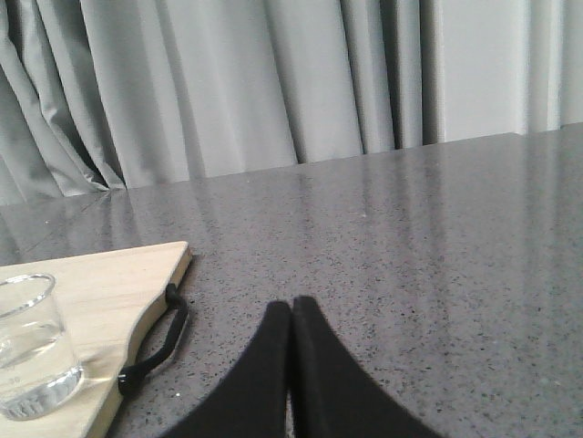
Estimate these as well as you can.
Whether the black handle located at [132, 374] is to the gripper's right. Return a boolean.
false
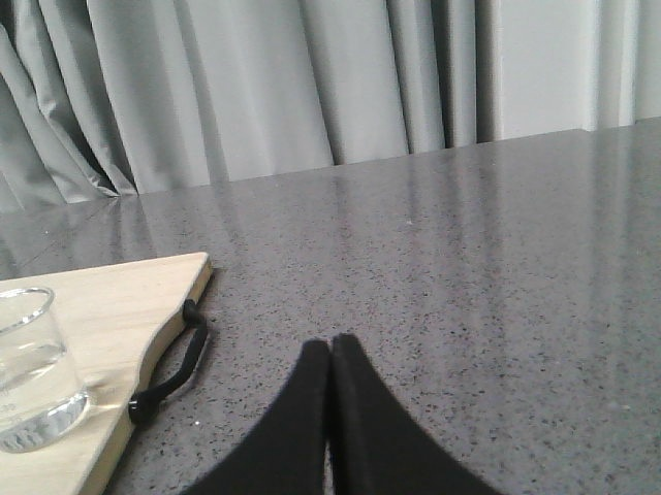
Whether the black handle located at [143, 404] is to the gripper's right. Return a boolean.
false
